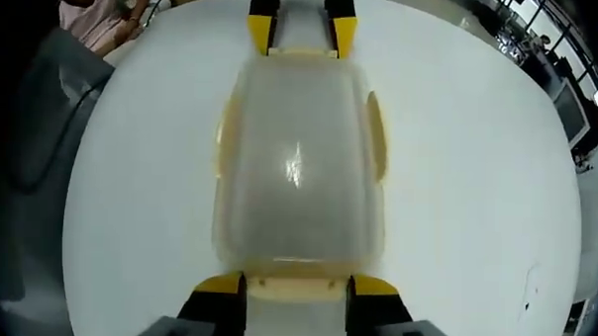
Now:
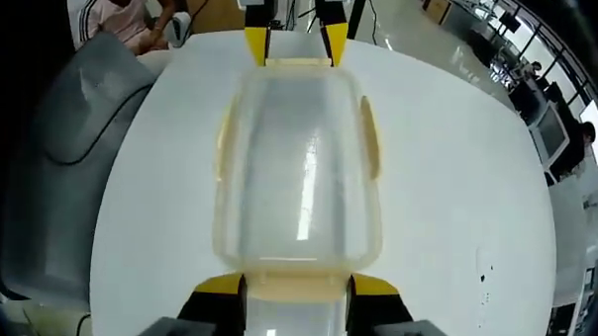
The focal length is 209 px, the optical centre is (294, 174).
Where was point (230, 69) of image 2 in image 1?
[192, 42]
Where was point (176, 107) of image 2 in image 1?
[123, 106]
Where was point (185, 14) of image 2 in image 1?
out of view
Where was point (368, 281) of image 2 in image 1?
on the gripper
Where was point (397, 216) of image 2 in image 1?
[451, 256]
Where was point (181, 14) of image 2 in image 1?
out of view
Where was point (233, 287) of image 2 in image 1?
on the gripper
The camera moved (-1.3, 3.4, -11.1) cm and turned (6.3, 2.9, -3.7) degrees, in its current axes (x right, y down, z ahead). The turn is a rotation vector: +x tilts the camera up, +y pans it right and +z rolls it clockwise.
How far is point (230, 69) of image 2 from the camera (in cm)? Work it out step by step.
Match in image 1: (192, 42)
Lens distortion: too large to triangulate
Depth ~ 31.8 cm
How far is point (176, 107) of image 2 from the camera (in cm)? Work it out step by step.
Match in image 1: (123, 106)
Lens distortion: too large to triangulate
Depth ~ 27.7 cm
